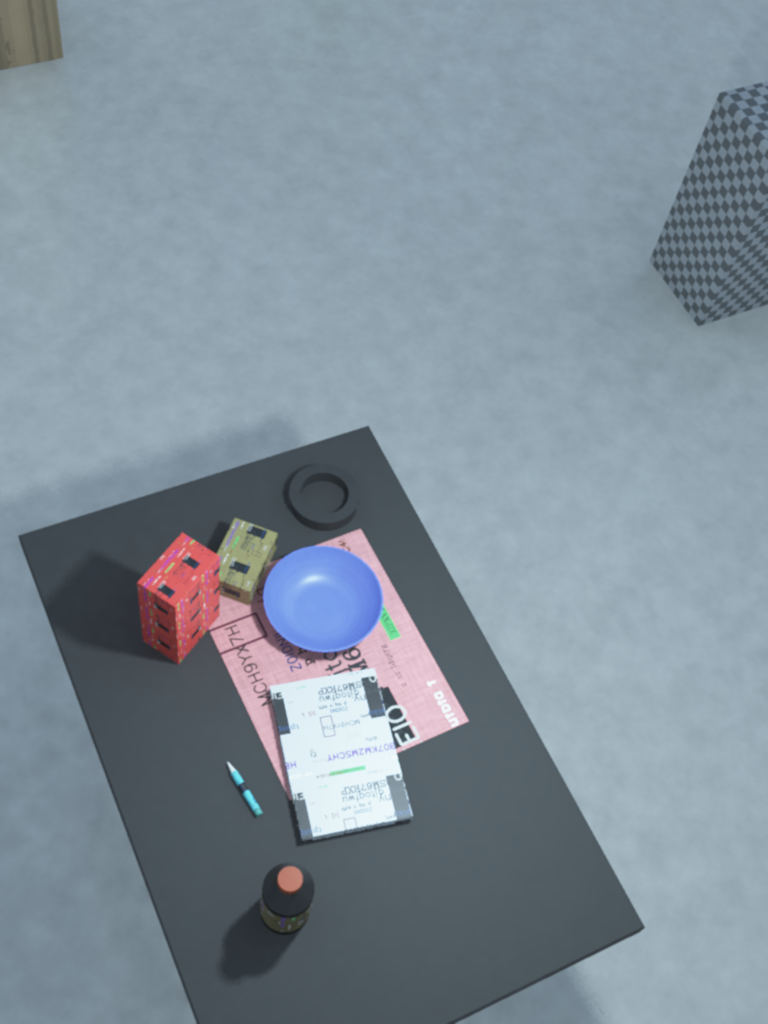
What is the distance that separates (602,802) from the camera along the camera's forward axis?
7.920ft

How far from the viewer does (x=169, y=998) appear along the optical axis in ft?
7.002

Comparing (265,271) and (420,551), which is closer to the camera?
(420,551)

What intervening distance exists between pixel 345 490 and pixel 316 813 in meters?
0.528

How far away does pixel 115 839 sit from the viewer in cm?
226.8

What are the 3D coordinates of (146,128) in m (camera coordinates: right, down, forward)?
(-0.624, -1.008, 3.268)

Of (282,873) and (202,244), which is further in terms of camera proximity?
(202,244)

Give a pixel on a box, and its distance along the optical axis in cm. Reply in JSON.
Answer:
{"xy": [244, 559], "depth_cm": 183.2}

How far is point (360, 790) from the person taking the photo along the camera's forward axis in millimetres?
1693

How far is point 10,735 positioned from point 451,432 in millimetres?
1164

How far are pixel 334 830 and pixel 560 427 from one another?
4.798 ft

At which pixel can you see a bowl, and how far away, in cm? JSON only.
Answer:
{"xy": [323, 598], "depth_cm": 185.9}

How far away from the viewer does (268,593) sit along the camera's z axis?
1818mm

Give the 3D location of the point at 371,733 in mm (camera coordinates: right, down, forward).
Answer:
(-17, 310, 1739)

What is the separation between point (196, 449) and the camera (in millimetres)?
2745

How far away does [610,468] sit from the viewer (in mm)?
2848

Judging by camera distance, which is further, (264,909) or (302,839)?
(302,839)

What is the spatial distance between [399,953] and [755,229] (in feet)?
6.326

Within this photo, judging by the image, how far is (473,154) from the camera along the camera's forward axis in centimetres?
335.9
